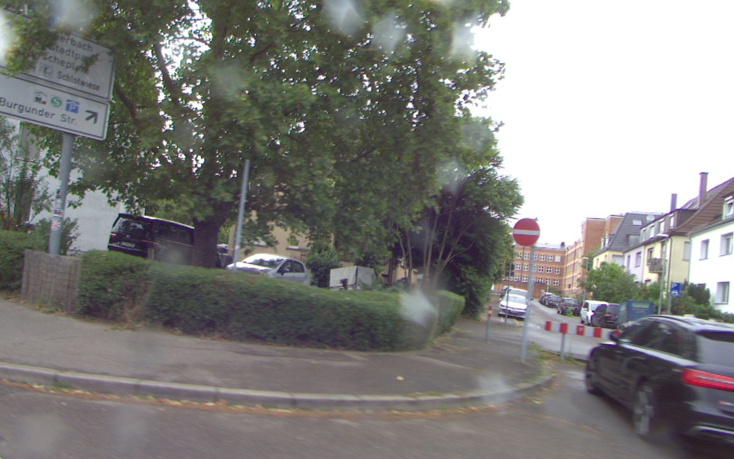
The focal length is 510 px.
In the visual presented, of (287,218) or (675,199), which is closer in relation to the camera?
(287,218)

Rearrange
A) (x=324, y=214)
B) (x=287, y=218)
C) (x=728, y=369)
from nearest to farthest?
1. (x=728, y=369)
2. (x=287, y=218)
3. (x=324, y=214)

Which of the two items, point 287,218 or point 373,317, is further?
point 287,218

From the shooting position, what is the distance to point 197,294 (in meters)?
7.78

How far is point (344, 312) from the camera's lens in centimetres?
847

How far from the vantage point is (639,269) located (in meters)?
55.2

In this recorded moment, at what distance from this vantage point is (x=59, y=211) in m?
21.7

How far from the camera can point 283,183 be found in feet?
35.8

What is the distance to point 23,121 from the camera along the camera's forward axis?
8.50 m

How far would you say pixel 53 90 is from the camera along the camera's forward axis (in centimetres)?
879

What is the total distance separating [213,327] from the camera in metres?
8.01

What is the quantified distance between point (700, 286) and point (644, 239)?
2485 cm

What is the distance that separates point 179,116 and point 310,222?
153 inches

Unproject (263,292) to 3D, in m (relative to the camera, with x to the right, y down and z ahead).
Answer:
(-1.62, 0.94, 7.87)

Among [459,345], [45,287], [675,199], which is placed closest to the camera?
[45,287]

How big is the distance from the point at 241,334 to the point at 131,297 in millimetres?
1891

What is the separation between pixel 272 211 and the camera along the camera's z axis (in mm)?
9857

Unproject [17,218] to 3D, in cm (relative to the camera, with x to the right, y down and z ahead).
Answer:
(-1015, -33, 1430)

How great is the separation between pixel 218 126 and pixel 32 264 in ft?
12.8

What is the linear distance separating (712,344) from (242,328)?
6085mm

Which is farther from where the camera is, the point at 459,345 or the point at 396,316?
the point at 459,345

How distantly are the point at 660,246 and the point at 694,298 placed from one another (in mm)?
15299

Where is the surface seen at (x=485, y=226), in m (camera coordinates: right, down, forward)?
(5.50, -0.09, 24.70)
